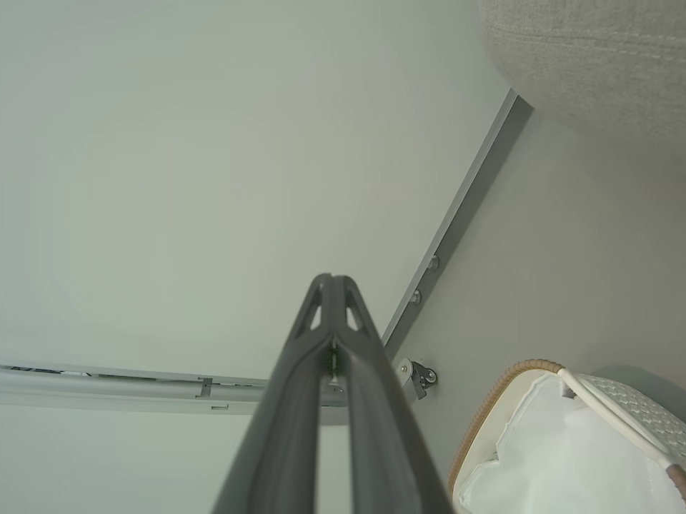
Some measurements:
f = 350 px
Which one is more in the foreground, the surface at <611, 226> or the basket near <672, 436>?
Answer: It's the basket near <672, 436>.
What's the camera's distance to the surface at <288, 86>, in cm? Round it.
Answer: 53 cm, roughly.
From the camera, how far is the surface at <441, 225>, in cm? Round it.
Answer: Looks like 73 cm.
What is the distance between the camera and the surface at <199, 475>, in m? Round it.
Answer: Depth: 0.63 m.
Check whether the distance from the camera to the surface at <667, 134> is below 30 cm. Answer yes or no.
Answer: Yes.
